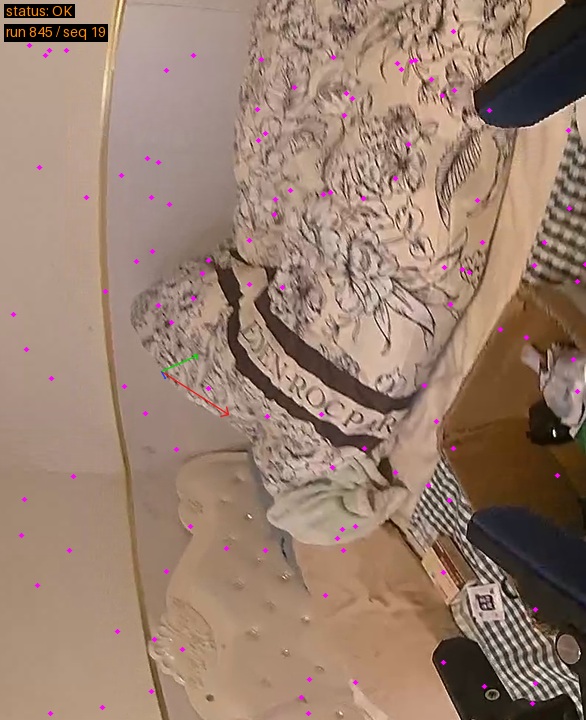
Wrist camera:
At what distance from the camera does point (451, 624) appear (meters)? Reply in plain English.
Point (451, 624) sits about 0.639 m away.
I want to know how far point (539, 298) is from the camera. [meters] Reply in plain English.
0.331 m from the camera.
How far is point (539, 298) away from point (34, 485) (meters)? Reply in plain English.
Straight line: 2.041 m.
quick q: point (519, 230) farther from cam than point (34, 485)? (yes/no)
No
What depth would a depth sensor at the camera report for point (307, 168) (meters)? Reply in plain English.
It's about 0.649 m away.
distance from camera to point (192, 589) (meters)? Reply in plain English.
Estimated at 1.433 m.
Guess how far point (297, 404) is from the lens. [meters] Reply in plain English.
It's about 0.725 m away.
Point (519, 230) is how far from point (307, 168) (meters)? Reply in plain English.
Straight line: 0.328 m.
